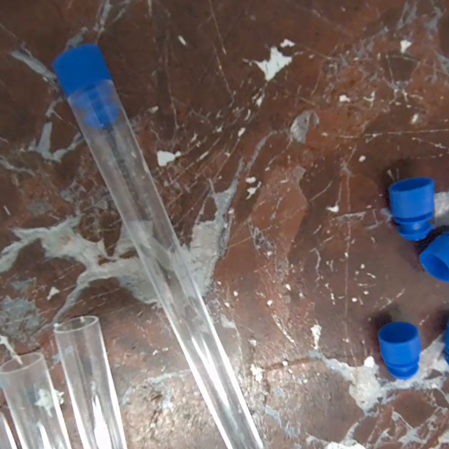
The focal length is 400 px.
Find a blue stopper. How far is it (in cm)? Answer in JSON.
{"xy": [81, 76], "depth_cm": 11.8}
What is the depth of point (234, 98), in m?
0.141
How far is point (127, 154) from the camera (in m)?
0.136
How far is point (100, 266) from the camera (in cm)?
14.4
